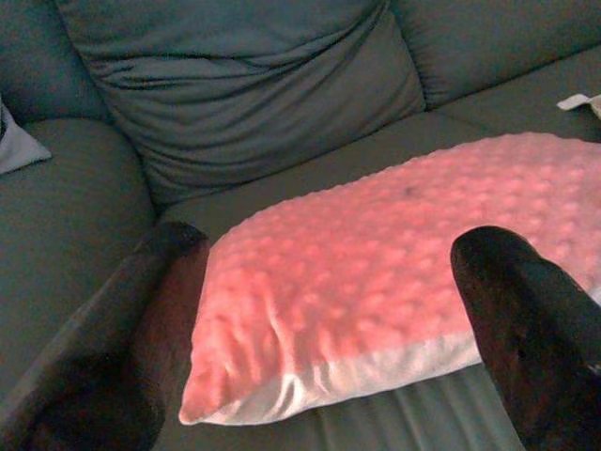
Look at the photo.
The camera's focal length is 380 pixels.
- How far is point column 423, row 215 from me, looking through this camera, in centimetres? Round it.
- 29 cm
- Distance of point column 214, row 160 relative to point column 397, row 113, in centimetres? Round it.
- 31 cm
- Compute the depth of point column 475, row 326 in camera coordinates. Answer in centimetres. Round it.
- 9 cm
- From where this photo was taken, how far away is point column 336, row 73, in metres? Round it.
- 0.58 m
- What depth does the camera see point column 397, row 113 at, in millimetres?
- 629 mm
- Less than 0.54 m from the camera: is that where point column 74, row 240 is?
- Yes
